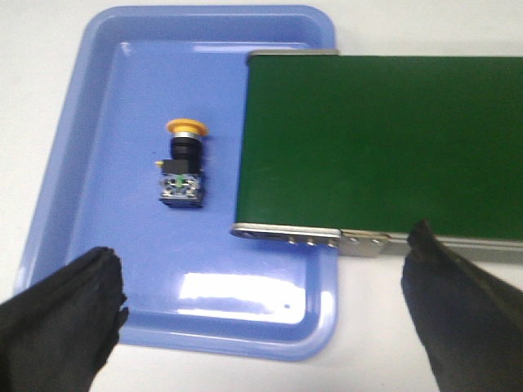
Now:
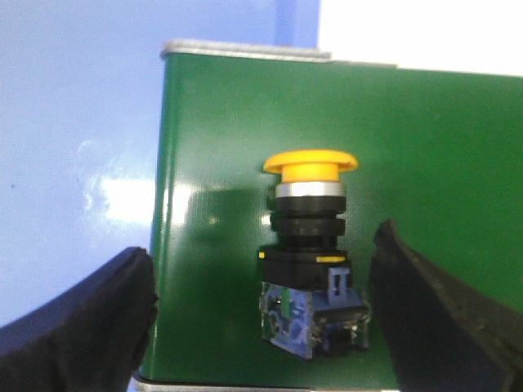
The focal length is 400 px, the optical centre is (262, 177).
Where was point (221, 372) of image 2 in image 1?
[278, 216]
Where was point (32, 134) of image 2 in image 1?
[167, 121]
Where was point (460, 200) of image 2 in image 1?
[426, 120]
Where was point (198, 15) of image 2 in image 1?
hidden
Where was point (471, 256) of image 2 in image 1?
[436, 151]
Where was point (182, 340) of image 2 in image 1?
[256, 197]
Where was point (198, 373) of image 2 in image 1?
[265, 216]
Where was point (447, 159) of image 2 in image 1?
[416, 99]
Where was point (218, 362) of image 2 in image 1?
[277, 210]
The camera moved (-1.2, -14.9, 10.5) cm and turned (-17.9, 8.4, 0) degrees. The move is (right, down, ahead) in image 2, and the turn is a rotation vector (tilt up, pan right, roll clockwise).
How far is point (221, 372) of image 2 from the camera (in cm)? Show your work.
In image 1: (278, 216)
Lens distortion: small
With the camera's turn undone = (278, 216) rotated by (17.9, -8.4, 0) degrees = (218, 89)
Shift in y = 89 - 372 = -283 px
Pixels from centre = 89 - 177 = -88 px
Depth = (focal length * move down - pixels from centre * move ahead) / shift = (400 * (-14.9) - (-88) * 10.5) / (-283) = (-5960 - (-924)) / (-283) = -5036 / (-283) = 17.8 cm
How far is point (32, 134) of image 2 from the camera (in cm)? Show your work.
In image 1: (167, 121)
Lens distortion: small
With the camera's turn undone = (167, 121) rotated by (17.9, -8.4, 0) degrees = (88, -24)
Shift in y = -24 - 134 = -158 px
Pixels from centre = -24 - 177 = -201 px
Depth = (focal length * move down - pixels from centre * move ahead) / shift = (400 * (-14.9) - (-201) * 10.5) / (-158) = (-5960 - (-2110.5)) / (-158) = -3849.5 / (-158) = 24.4 cm
